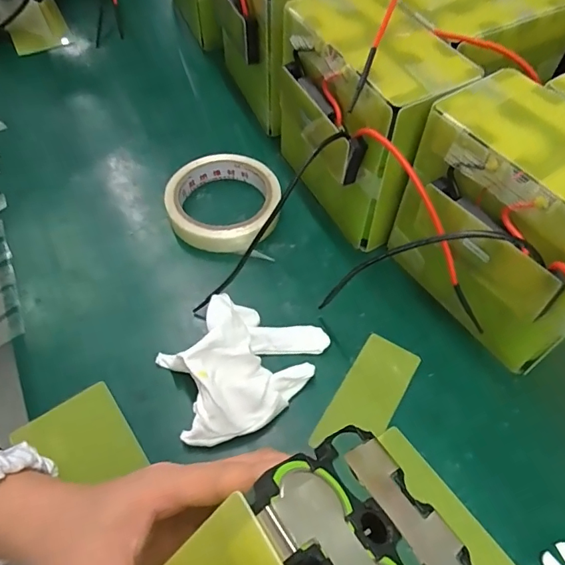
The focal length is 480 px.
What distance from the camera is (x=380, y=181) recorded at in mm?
342

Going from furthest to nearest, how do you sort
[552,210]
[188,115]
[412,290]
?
1. [188,115]
2. [412,290]
3. [552,210]

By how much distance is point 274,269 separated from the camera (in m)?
0.392

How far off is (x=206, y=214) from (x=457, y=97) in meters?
0.239

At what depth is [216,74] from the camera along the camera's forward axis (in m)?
0.540

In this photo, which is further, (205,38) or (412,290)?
(205,38)

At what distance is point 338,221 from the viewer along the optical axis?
0.410 metres

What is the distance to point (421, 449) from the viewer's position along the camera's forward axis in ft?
1.029

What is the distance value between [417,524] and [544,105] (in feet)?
0.823

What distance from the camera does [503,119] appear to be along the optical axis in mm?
282

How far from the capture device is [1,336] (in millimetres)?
356

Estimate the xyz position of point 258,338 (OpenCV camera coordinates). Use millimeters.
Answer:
(-17, 40, 346)

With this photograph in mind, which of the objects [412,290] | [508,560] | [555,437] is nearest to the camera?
[508,560]

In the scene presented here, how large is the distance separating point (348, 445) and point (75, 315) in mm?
254

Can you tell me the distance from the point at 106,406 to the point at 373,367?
0.620 ft

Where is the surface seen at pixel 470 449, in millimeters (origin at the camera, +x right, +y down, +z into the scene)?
(123, 110, 312)

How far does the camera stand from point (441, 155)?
293 mm

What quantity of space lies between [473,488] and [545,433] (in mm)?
65

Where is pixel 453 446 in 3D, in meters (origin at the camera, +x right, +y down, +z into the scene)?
(0.113, 0.108, 0.313)

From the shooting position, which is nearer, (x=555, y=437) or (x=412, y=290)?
(x=555, y=437)

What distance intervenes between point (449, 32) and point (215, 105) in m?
0.272

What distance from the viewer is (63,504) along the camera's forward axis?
224 mm

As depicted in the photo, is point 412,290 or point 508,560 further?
point 412,290
